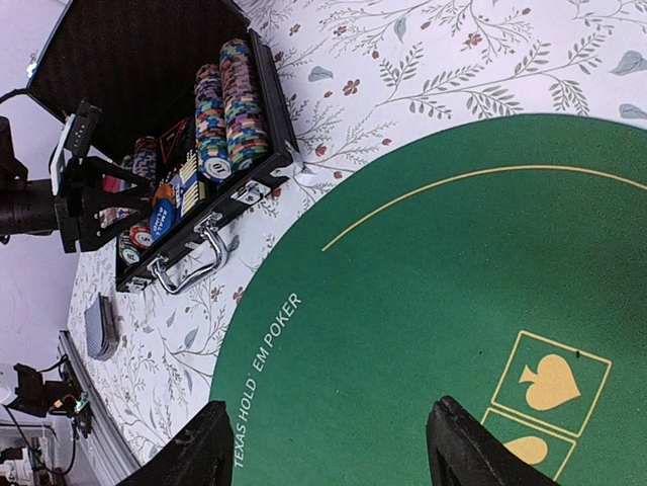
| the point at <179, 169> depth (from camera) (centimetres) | 36.5 |
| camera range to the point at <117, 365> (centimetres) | 41.5 |
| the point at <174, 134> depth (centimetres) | 38.9 |
